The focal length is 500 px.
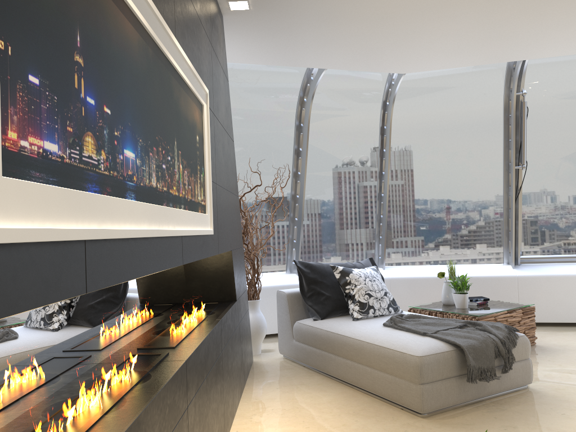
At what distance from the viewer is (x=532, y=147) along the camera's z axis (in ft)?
20.4

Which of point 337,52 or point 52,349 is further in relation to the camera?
point 337,52

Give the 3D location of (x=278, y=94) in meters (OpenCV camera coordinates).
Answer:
(-0.12, -1.45, 5.95)

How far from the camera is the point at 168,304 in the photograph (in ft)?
10.7

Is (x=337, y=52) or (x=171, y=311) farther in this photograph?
(x=337, y=52)

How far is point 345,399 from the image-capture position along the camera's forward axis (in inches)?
149

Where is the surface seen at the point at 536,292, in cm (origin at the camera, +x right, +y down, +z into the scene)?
(303, 94, 609)

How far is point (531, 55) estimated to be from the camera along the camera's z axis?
4.85 m

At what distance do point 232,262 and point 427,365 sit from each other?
1.55 m

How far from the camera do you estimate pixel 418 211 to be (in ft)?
22.1

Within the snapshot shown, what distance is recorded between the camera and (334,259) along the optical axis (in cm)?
683

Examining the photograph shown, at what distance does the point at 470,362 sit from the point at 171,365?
2.25 meters

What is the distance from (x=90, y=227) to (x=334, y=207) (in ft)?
18.3

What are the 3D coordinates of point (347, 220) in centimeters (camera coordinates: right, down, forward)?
(80, 6, 674)

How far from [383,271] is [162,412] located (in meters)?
5.27

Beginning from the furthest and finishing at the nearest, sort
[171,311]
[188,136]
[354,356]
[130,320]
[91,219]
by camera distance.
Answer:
[354,356], [171,311], [130,320], [188,136], [91,219]

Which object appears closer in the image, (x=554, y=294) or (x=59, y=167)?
(x=59, y=167)

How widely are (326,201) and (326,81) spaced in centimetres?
154

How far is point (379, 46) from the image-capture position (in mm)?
4468

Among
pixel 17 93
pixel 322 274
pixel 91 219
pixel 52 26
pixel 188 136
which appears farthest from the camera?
pixel 322 274

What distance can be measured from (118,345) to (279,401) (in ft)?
5.84

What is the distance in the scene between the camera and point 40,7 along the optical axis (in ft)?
3.17

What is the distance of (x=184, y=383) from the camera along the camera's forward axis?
80.5 inches
